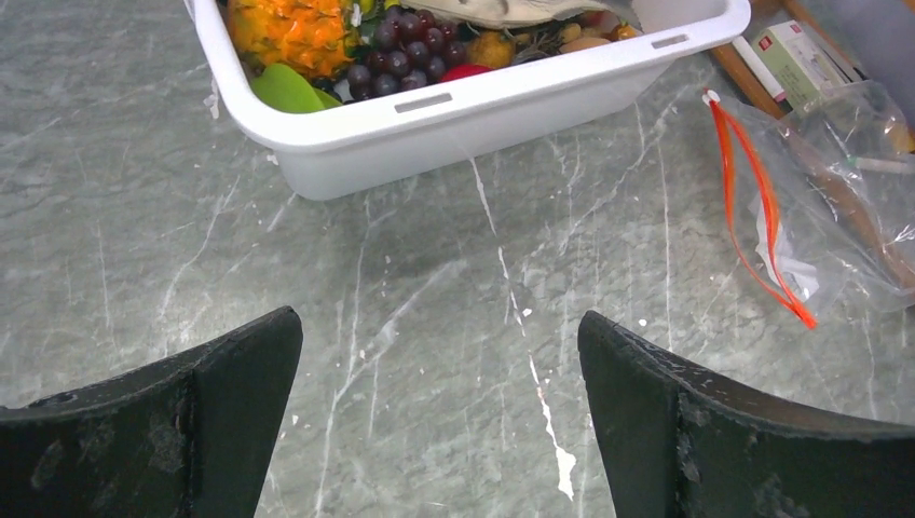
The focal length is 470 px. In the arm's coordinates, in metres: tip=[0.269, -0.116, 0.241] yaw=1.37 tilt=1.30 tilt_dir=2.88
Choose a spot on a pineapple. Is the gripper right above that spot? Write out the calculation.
Pineapple: pixel (297, 32)
Spot straight below the gripper: (387, 400)
Gap right in the picture ≈ -0.093 m
Gap up in the picture ≈ 0.259 m
Picture right, in the arm's axes = (cos(yaw), sin(yaw)) = (cos(1.37), sin(1.37)) = (0.199, 0.980)
Picture up, in the arm's axes = (-sin(yaw), cos(yaw)) = (-0.980, 0.199)
Move = gap right · picture right + gap up · picture up = -0.093 · (0.199, 0.980) + 0.259 · (-0.980, 0.199) = (-0.272, -0.040) m
Goal = tip + move = (0.269, -0.116) + (-0.272, -0.040) = (-0.003, -0.156) m
Distance to move = √((-0.272)² + (-0.040)²) = 0.275 m
Lined up (within 0.02 m)? 0.275 ≥ 0.02, so no
